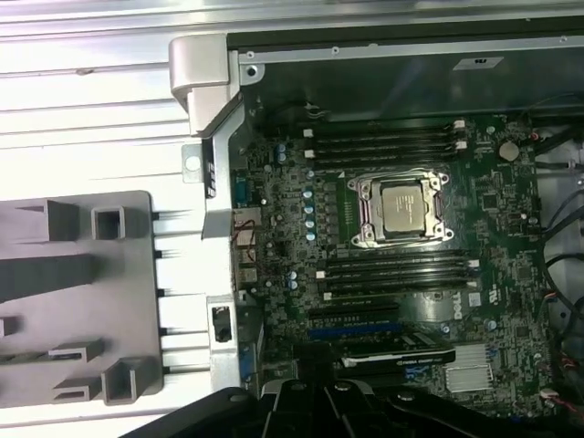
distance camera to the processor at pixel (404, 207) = 35.2 cm.
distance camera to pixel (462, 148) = 34.4 cm.
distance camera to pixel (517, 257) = 36.0 cm.
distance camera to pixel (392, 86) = 27.6 cm.
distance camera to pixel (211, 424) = 9.9 cm.
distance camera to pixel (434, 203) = 35.5 cm.
